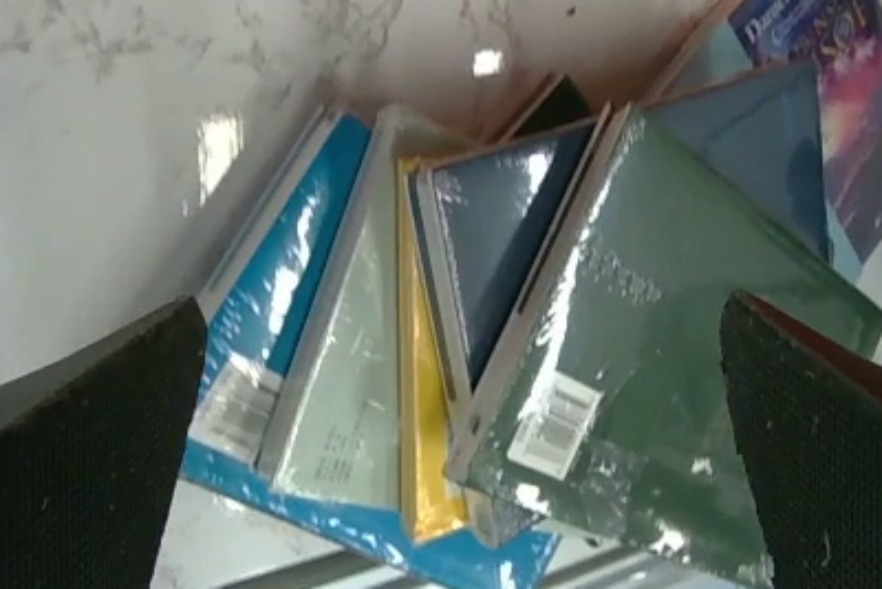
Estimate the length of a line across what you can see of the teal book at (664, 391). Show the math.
Real span: about 14.9 cm
Edges: (600, 534), (751, 201)
Apparent span = sqrt((751 - 600)^2 + (534 - 201)^2) = 366 px
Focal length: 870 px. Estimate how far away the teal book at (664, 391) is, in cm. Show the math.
Distance = focal length * real span / apparent span = 870 * 14.9 / 366 = 35.4 cm
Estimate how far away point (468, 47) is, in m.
0.413
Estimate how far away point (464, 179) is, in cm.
30.3
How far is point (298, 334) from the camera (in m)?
0.333
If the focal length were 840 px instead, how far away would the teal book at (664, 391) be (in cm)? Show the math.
Distance = focal length * real span / apparent span = 840 * 14.9 / 366 = 34.2 cm
